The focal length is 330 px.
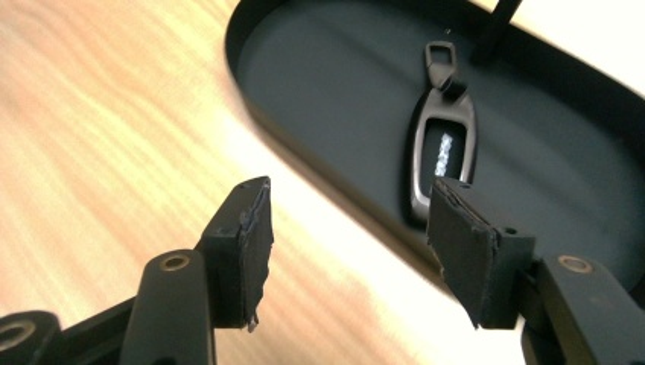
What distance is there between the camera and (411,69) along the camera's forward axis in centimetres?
23.7

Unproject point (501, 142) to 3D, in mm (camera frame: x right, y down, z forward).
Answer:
(116, -26, 213)

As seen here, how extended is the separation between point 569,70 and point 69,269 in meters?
0.328

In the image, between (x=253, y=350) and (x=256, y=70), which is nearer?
(x=253, y=350)

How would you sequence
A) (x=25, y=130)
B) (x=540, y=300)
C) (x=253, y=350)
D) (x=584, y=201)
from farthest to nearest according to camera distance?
(x=25, y=130), (x=584, y=201), (x=253, y=350), (x=540, y=300)

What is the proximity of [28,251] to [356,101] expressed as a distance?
0.225 meters

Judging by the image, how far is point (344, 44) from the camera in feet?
0.813

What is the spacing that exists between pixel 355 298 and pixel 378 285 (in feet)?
0.048

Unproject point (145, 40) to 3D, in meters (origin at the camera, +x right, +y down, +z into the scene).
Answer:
(-0.138, -0.111, 0.257)

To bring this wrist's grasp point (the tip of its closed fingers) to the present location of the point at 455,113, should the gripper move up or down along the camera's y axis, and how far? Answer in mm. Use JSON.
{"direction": "up", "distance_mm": 49}

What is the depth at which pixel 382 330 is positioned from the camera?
17.5 centimetres

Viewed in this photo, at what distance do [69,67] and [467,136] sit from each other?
0.290m

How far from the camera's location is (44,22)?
0.268 m

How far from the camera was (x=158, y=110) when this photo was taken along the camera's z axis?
0.761 ft

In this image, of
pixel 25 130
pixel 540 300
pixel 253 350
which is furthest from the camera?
pixel 25 130

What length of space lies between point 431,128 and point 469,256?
0.140 meters

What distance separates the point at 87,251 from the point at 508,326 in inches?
8.63

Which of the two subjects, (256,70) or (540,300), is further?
(256,70)

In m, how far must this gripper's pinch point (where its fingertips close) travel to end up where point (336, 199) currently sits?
0.091

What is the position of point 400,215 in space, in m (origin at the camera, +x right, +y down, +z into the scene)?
(0.047, 0.020, 0.197)

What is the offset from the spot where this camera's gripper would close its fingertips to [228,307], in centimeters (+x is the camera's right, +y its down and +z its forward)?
(-2.9, 2.1, -4.0)

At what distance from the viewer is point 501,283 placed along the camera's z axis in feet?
0.230

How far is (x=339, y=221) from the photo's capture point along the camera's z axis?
0.650 feet

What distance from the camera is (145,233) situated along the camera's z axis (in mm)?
199

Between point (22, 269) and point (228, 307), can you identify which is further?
point (22, 269)

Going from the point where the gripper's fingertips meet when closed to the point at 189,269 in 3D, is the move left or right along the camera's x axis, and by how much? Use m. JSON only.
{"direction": "left", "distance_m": 0.035}

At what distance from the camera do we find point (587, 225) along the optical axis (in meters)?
0.191
